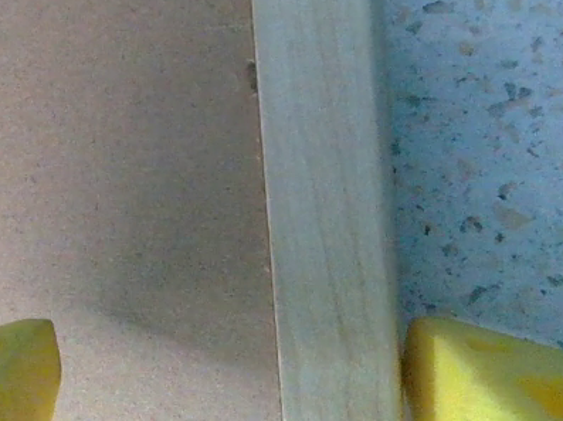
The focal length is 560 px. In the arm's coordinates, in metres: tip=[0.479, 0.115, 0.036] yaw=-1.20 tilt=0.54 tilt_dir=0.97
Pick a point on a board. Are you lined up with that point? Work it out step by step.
Board: pixel (4, 50)
Going straight down, the gripper lands at: (263, 305)
Error right in the picture ≈ -0.058 m
Error up in the picture ≈ 0.056 m
Picture right, in the arm's axes = (cos(yaw), sin(yaw)) = (cos(-1.20), sin(-1.20)) = (0.362, -0.932)
Picture up, in the arm's axes = (-sin(yaw), cos(yaw)) = (0.932, 0.362)
Move = error right * picture right + error up * picture up = -0.058 * (0.362, -0.932) + 0.056 * (0.932, 0.362) = (0.031, 0.074) m
Goal = tip + move = (0.479, 0.115) + (0.031, 0.074) = (0.510, 0.189) m
Length of the move = sqrt(0.031^2 + 0.074^2) = 0.080 m
Lined up (within 0.02 m)? 0.080 >= 0.02, so no
